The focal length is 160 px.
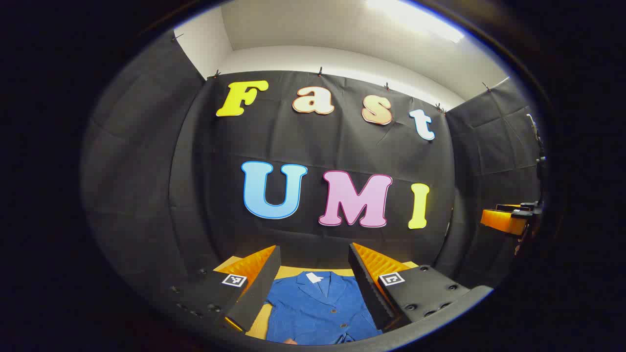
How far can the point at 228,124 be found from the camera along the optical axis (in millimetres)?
758

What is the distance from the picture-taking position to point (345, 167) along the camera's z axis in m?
0.765

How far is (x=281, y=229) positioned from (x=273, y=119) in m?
0.656

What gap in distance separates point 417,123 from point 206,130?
1.335 m

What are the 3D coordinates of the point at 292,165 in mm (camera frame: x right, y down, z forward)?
(-103, -82, 760)

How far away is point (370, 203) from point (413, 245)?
464 millimetres

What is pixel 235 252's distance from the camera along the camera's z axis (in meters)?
0.743

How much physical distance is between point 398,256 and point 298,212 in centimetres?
69.4

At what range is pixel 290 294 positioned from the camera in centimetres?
47.5

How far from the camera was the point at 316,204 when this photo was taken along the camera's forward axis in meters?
0.757

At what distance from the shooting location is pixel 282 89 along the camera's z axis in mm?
771

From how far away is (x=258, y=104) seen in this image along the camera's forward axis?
765 millimetres

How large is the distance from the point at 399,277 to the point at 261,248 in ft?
2.746

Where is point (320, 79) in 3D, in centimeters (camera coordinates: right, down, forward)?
(4.3, -70.5, 77.9)

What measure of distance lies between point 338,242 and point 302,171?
1.492 feet

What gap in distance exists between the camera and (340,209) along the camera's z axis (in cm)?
75.9

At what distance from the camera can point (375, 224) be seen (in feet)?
2.490

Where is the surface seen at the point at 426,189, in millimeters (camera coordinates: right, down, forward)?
(689, 64, 767)
